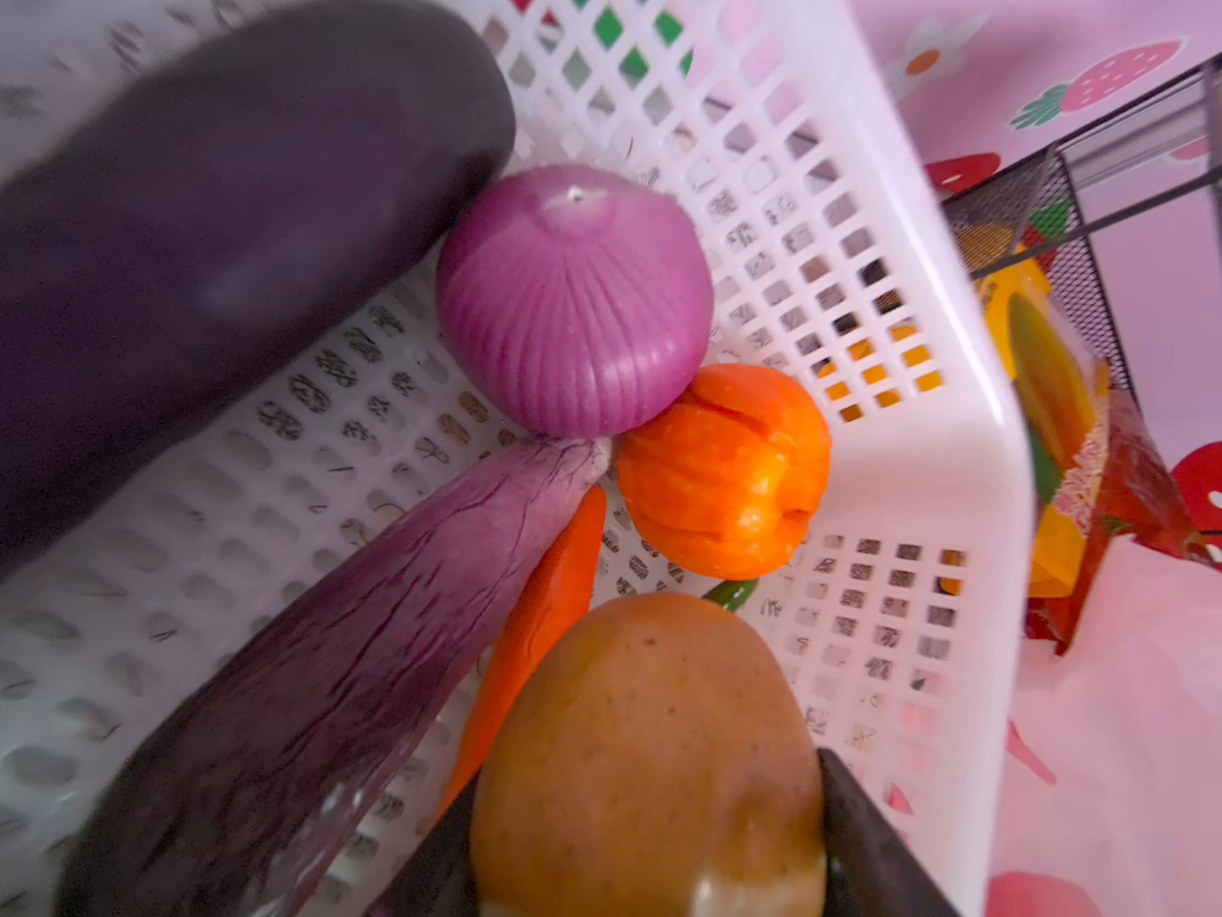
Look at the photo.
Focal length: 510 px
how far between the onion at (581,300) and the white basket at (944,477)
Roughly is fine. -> About 0.13 metres.
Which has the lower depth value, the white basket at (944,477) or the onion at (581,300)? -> The onion.
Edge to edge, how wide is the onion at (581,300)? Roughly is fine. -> About 0.07 metres.
